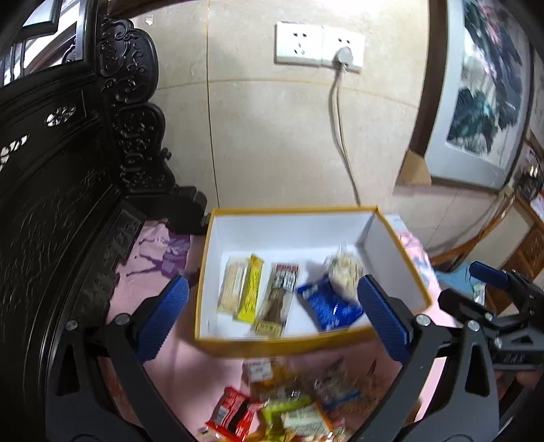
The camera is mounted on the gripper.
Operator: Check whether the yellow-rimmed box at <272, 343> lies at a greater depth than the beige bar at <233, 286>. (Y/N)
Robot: N
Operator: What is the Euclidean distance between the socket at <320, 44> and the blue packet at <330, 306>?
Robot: Around 46.8 centimetres
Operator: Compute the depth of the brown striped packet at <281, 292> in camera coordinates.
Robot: Around 34.4 centimetres
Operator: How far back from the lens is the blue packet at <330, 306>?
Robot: Around 30.9 centimetres
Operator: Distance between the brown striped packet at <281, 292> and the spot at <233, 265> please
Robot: Around 10.7 centimetres
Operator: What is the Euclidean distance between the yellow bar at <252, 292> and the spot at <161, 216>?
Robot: Around 27.1 centimetres
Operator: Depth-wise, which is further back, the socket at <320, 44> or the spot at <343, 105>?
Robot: The spot at <343, 105>
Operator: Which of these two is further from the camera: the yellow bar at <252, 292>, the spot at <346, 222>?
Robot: The spot at <346, 222>
